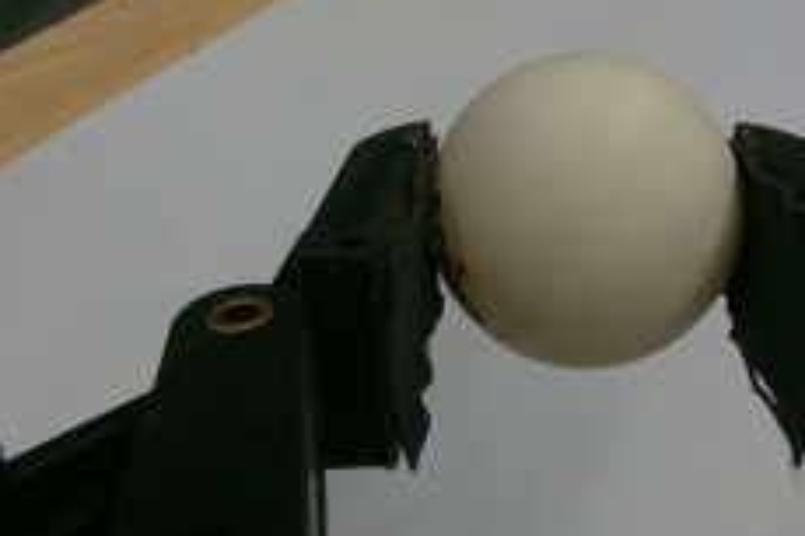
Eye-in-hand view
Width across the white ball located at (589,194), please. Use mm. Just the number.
38

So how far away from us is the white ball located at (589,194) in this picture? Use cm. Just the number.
8.9

